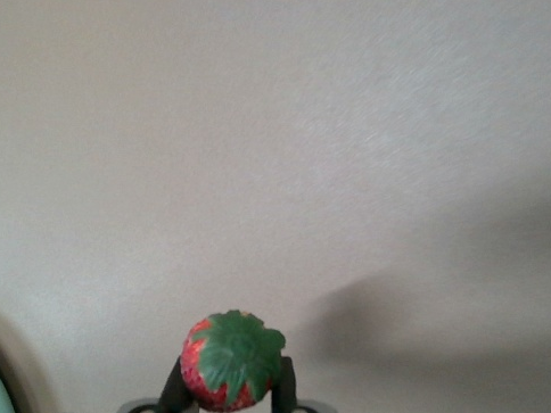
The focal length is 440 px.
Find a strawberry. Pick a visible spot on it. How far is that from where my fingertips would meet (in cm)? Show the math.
Where the fingertips would meet: pixel (236, 382), depth: about 16.4 cm
Strawberry: pixel (231, 354), depth: about 13.2 cm
Forward = object depth - fingertip depth = 13.2 - 16.4 = -3.2 cm
Right of the fingertips: about 0.1 cm
Down from the fingertips: about -2.0 cm
Distance = sqrt(forward^2 + right^2 + down^2) = sqrt((-3.2)^2 + 0.1^2 + (-2.0)^2) = 3.8 cm
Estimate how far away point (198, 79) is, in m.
0.219
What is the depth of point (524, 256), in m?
0.159
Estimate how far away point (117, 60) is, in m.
0.245
